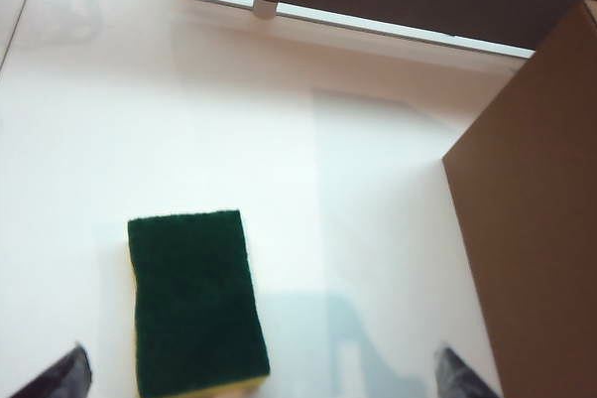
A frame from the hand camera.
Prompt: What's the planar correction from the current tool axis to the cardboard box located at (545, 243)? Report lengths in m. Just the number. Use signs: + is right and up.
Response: [0.16, -0.09]

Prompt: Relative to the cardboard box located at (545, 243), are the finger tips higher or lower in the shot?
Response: lower

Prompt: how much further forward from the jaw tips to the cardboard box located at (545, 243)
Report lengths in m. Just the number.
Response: 0.16

